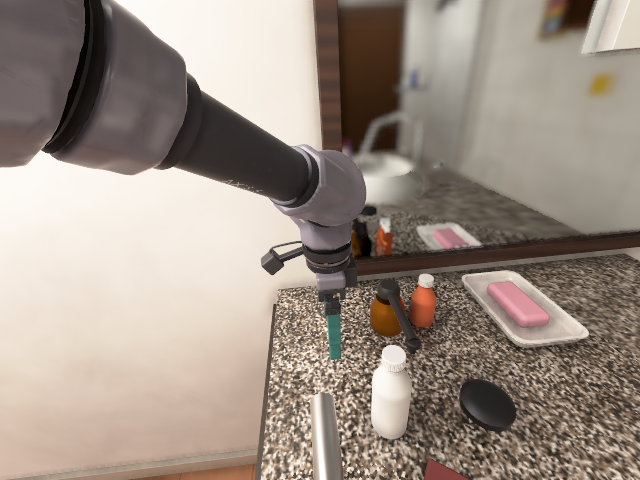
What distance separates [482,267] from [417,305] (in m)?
0.333

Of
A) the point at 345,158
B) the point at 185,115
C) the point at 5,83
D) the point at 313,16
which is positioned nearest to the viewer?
the point at 5,83

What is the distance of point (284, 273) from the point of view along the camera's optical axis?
29.70 inches

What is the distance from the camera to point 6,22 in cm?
8.6

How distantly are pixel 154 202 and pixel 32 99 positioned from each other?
607mm

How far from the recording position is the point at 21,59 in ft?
0.300

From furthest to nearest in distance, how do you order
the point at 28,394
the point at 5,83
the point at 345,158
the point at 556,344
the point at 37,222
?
the point at 28,394, the point at 37,222, the point at 556,344, the point at 345,158, the point at 5,83

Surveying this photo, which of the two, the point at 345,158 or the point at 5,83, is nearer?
the point at 5,83

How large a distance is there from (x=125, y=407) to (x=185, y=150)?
1.183 meters

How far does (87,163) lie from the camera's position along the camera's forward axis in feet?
0.449

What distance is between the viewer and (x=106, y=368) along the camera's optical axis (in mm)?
868

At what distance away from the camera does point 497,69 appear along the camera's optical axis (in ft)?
1.800

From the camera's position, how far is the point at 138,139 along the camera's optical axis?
0.438 ft

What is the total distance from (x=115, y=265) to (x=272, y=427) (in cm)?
56.2

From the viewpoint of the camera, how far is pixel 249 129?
201 millimetres

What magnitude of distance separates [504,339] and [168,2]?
2.940 feet

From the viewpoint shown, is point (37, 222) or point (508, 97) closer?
point (508, 97)

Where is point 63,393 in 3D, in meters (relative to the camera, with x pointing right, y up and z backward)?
(-0.838, -0.502, -0.906)

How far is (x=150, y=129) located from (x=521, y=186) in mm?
785

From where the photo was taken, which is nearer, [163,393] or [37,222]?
[37,222]

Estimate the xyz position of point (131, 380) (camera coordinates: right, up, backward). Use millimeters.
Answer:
(-613, -457, -902)

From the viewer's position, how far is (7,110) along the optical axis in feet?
0.311

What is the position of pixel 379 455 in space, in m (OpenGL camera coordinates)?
(0.088, -0.319, -0.410)
